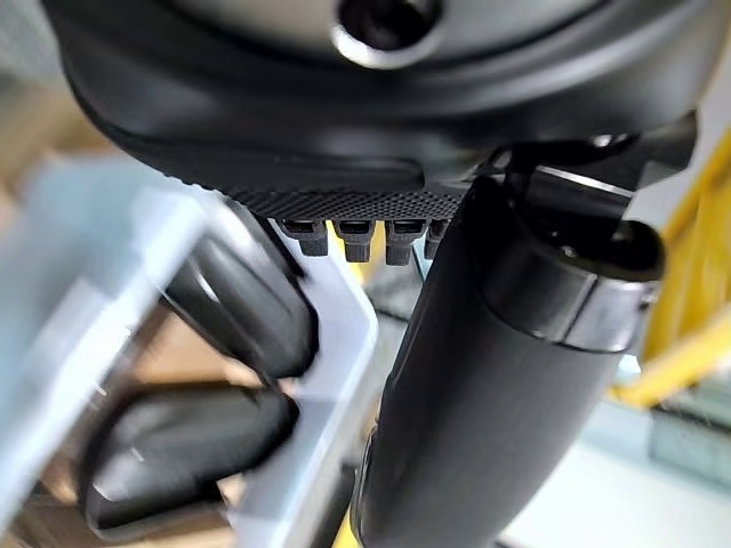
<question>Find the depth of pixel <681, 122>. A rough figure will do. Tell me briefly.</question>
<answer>The camera is separated from pixel <681, 122> by 52 millimetres.</answer>
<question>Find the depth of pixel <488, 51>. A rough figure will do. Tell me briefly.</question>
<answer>The camera is separated from pixel <488, 51> by 42 millimetres.</answer>
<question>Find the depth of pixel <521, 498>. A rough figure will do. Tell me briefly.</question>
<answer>The camera is separated from pixel <521, 498> by 81 millimetres.</answer>
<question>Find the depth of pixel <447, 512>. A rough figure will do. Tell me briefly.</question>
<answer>The camera is separated from pixel <447, 512> by 84 millimetres.</answer>
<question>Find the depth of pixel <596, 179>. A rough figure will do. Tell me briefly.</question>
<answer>The camera is separated from pixel <596, 179> by 56 millimetres.</answer>
